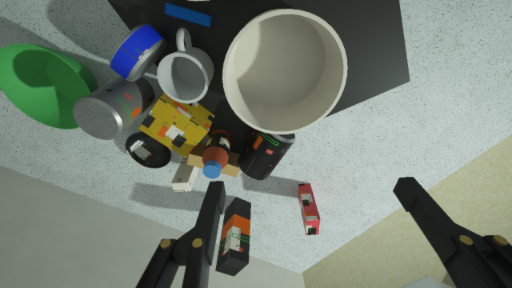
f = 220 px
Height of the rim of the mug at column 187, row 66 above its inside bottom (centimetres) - 6.2 centimetres
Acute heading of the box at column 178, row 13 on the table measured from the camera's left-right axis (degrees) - 15 deg
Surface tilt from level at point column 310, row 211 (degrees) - 90 deg
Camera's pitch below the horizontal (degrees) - 57 deg
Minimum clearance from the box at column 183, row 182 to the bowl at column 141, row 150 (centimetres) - 2.1 centimetres
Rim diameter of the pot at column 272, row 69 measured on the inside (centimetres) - 15.9 centimetres
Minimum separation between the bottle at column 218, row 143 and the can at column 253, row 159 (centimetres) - 2.2 centimetres
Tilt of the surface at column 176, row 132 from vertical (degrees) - 90 deg
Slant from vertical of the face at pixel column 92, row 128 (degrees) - 90 deg
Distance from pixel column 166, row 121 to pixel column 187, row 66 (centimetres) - 10.1 centimetres
